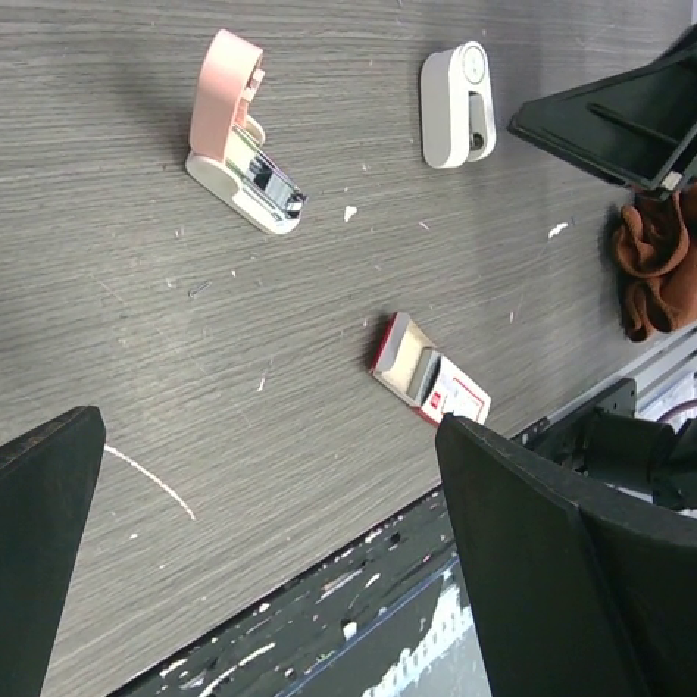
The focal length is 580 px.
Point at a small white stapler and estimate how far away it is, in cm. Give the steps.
Pixel: (458, 118)
Opposite edges: (450, 51), (461, 163)
Apparent size = sqrt((461 - 450)^2 + (163 - 51)^2) = 113 px
Real size: about 6.1 cm
Distance = focal length * real size / apparent size = 580 * 6.1 / 113 = 31.3 cm
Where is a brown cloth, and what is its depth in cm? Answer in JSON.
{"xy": [674, 246], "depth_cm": 51.0}
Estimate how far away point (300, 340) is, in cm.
30.3
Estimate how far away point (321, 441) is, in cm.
32.1
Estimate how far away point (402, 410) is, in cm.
36.2
